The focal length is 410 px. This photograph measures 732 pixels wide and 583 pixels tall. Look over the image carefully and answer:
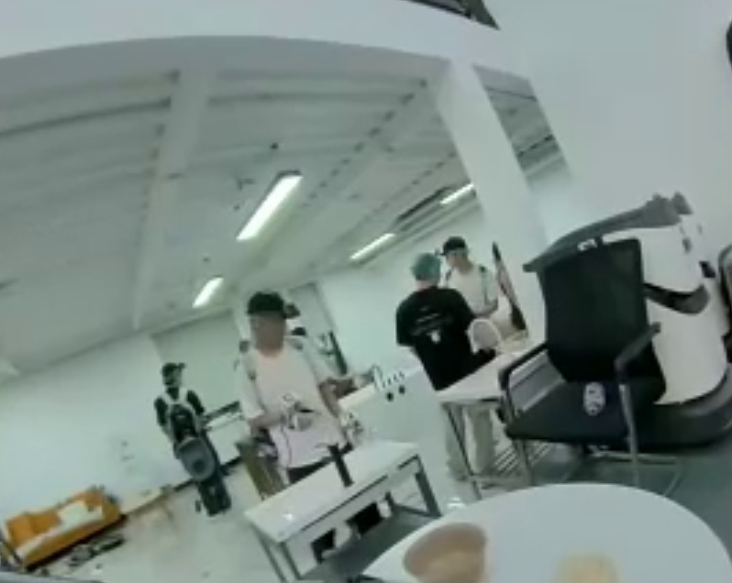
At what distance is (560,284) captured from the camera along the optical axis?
1.734 meters

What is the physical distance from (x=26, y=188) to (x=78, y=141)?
0.474 metres

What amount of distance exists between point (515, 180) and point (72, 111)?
96.19 inches

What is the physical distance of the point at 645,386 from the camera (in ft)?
4.391

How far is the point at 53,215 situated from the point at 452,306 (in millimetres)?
2723

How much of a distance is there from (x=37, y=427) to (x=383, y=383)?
4.250 metres

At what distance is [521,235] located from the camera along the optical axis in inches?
94.73

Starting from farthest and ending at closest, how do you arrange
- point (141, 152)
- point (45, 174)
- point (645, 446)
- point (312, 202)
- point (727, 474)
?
1. point (312, 202)
2. point (141, 152)
3. point (45, 174)
4. point (645, 446)
5. point (727, 474)

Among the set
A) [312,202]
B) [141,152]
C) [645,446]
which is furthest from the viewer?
[312,202]

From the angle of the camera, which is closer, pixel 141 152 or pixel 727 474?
pixel 727 474

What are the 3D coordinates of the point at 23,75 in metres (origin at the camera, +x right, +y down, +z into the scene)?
(-1.261, -0.870, 1.248)

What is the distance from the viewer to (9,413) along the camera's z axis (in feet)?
12.765

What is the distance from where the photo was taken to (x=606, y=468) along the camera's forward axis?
1.633 meters

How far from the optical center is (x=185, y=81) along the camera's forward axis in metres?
1.880

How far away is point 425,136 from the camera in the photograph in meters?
4.041

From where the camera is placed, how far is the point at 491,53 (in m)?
2.819

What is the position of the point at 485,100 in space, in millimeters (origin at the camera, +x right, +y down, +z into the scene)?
(752, -1233, 2555)

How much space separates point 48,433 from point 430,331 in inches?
186.49

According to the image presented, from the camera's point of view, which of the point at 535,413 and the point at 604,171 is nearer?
the point at 535,413

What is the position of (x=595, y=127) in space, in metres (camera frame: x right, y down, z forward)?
(1.608, -1.205, 2.720)

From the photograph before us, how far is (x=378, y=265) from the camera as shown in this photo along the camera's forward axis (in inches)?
239.72

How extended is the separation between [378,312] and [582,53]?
407.8cm

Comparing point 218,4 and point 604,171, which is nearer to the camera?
point 218,4
